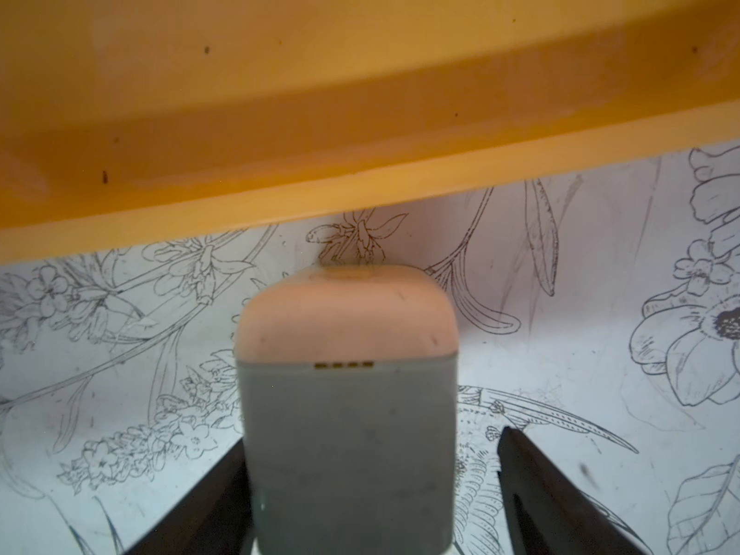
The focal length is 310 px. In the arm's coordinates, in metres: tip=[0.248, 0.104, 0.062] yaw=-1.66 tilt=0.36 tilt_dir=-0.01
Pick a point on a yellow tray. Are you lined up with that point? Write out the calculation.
Yellow tray: at (144, 120)
Spot straight below the gripper: (388, 370)
Offset right in the image ≈ -0.108 m
Offset up in the image ≈ 0.108 m
Image right, in the arm's axes = (cos(yaw), sin(yaw)) = (cos(-1.66), sin(-1.66)) = (-0.089, -0.996)
Image up, in the arm's axes = (-sin(yaw), cos(yaw)) = (0.996, -0.089)
Move = offset right * image right + offset up * image up = -0.108 * (-0.089, -0.996) + 0.108 * (0.996, -0.089) = (0.117, 0.098) m
New position = tip + move = (0.248, 0.104) + (0.117, 0.098) = (0.365, 0.202) m
Distance to move = sqrt(0.117^2 + 0.098^2) = 0.153 m
Lined up (within 0.02 m)? 0.153 >= 0.02, so no
